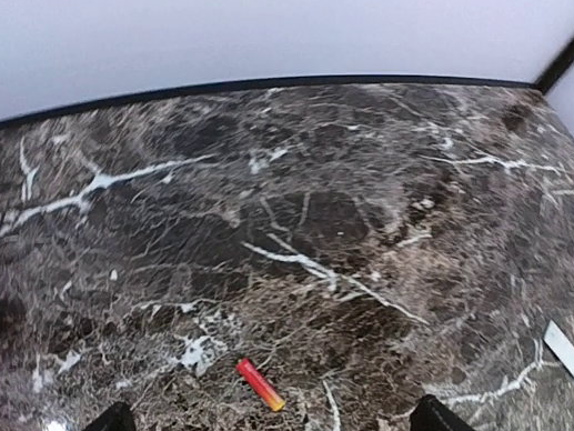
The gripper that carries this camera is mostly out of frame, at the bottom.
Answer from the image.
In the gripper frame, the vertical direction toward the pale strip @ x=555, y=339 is down.
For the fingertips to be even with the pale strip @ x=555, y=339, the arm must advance 7 inches.
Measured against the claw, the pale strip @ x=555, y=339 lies right.
